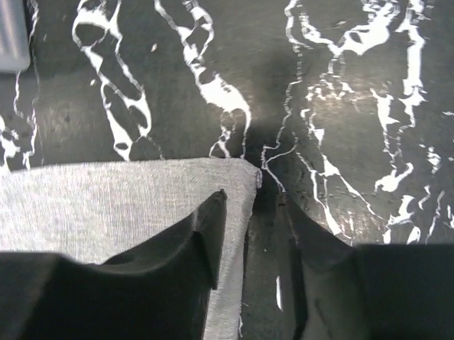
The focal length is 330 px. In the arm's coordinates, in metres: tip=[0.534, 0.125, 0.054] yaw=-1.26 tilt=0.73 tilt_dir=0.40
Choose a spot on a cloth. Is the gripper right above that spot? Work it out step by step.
Cloth: pixel (82, 210)
Going straight down, the gripper lands at: (256, 182)
Error right in the picture ≈ -0.103 m
Error up in the picture ≈ -0.019 m
Picture right, in the arm's axes = (cos(yaw), sin(yaw)) = (cos(-1.26), sin(-1.26)) = (0.306, -0.952)
Picture up, in the arm's axes = (-sin(yaw), cos(yaw)) = (0.952, 0.306)
Move = error right × picture right + error up × picture up = -0.103 × (0.306, -0.952) + (-0.019) × (0.952, 0.306) = (-0.050, 0.092) m
Goal = tip + move = (0.534, 0.125) + (-0.050, 0.092) = (0.484, 0.217) m
Distance to move = √((-0.050)² + 0.092²) = 0.105 m
Lined up (within 0.02 m)? 0.105 ≥ 0.02, so no
